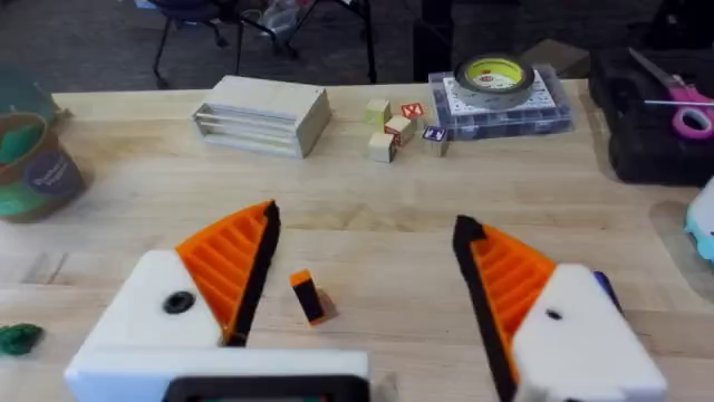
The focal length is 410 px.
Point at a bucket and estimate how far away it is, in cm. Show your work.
Location: (40, 178)
Opposite edges: (42, 118), (42, 217)
Apparent size = 217 - 118 = 99 px
True size ≈ 13.6 cm
Distance from the camera = focal length · true size / apparent size = 410 · 13.6 / 99 = 56.3 cm
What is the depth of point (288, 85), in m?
0.646
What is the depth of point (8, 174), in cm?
51.0
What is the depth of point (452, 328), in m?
0.419
